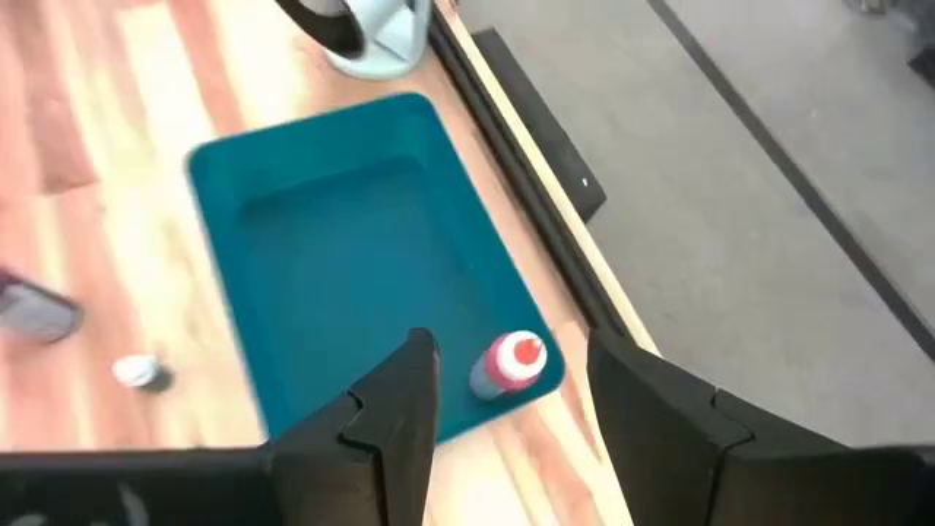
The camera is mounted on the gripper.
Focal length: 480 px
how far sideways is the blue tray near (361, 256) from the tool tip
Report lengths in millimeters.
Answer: That's 101 mm left.
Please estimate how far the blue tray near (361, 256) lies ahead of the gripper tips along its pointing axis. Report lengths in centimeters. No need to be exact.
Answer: 28 cm.
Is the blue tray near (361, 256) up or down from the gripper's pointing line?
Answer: Shift down.
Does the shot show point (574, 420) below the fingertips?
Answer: Yes.
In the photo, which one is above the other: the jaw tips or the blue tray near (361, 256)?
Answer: The blue tray near (361, 256) appears above the jaw tips in the photo.
